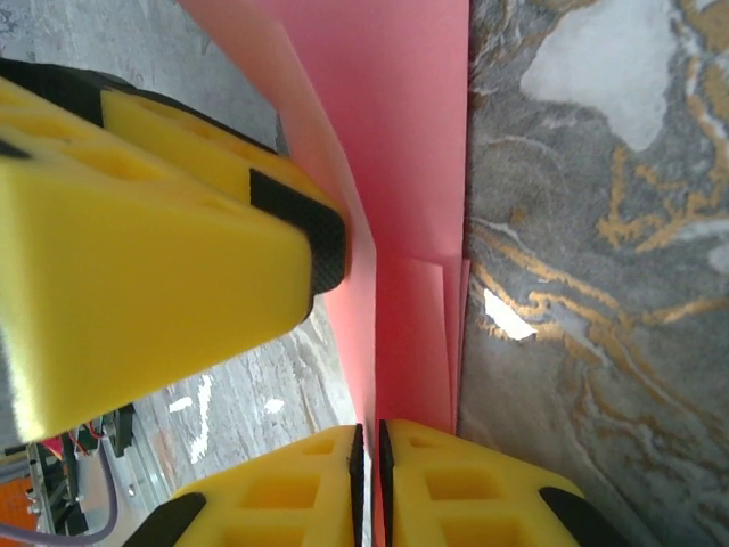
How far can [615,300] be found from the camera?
2.44 inches

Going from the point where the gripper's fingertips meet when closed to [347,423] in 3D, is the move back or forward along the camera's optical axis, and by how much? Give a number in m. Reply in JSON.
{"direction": "forward", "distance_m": 0.023}

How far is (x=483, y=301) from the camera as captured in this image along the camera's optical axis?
0.259 feet

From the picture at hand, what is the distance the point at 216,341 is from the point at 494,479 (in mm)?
46

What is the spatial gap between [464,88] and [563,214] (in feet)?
0.09

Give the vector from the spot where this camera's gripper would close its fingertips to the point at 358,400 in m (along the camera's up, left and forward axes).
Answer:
(0.006, 0.003, 0.012)

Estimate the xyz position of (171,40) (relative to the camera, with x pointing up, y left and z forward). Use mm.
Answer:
(90, 75, 170)

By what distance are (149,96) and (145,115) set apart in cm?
2.0

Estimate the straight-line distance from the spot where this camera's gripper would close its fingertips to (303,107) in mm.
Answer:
77

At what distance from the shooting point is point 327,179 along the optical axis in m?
0.10

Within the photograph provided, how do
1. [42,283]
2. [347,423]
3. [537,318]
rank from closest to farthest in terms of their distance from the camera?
[42,283]
[537,318]
[347,423]

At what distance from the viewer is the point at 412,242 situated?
0.09 meters

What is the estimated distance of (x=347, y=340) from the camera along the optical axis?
0.339 feet

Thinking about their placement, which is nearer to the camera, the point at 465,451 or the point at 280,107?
the point at 465,451

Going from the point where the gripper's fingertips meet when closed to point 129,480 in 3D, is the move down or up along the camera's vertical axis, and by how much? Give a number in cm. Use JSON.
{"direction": "down", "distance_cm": 13.2}

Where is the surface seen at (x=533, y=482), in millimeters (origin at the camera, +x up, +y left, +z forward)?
(-30, -24, 64)

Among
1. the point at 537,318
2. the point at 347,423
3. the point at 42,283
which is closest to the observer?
the point at 42,283

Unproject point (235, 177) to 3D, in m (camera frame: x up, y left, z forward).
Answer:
(0.019, 0.026, 0.087)

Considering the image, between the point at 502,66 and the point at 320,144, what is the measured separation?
0.04 metres

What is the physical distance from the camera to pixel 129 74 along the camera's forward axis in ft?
0.71

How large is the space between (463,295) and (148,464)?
32.1 cm

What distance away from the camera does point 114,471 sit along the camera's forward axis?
1.309 ft

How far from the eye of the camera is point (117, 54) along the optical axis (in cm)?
22.8

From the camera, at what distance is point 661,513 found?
62 millimetres

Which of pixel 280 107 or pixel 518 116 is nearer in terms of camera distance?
pixel 518 116

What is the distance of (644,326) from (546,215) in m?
0.02
